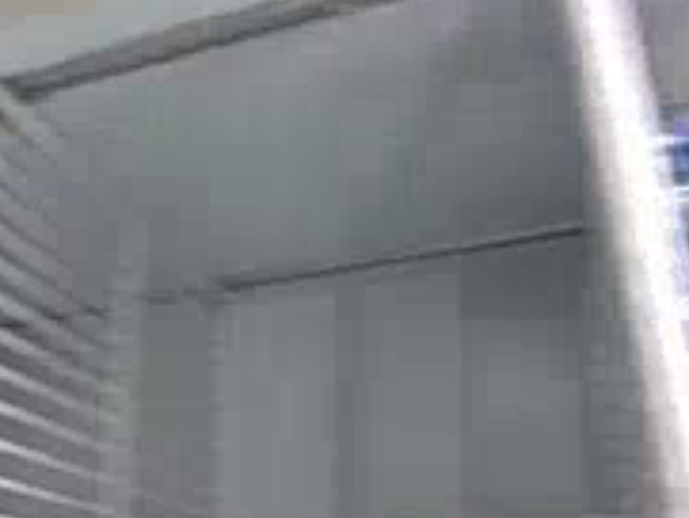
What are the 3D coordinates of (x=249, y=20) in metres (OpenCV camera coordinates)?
(-0.045, -0.111, 0.386)

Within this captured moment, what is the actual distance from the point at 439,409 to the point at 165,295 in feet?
0.729

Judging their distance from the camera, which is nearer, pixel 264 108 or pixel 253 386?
pixel 264 108

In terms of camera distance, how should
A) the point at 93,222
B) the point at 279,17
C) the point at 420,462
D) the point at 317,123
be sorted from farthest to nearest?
the point at 420,462, the point at 93,222, the point at 317,123, the point at 279,17

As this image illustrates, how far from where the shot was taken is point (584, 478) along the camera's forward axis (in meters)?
0.571

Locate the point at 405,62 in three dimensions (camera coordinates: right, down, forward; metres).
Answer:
(0.029, -0.098, 0.424)

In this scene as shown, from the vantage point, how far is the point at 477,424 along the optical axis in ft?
1.980

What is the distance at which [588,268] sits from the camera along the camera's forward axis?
617 millimetres

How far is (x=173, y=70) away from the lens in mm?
413

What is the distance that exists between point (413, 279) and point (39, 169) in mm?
306

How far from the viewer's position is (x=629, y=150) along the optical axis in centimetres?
26.6

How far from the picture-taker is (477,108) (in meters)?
0.463

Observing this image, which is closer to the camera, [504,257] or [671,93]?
[671,93]

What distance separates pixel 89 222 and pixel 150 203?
0.137ft

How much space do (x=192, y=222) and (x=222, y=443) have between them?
0.616 feet

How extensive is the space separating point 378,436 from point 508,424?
93 millimetres

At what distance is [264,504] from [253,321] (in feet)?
0.484

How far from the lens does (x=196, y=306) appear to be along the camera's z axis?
2.126ft

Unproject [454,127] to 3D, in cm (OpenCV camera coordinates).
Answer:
(6.0, -7.4, 47.9)

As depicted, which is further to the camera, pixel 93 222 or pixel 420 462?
pixel 420 462

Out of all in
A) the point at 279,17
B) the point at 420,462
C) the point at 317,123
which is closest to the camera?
the point at 279,17

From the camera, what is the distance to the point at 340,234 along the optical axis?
1.936ft

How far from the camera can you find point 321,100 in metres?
0.448
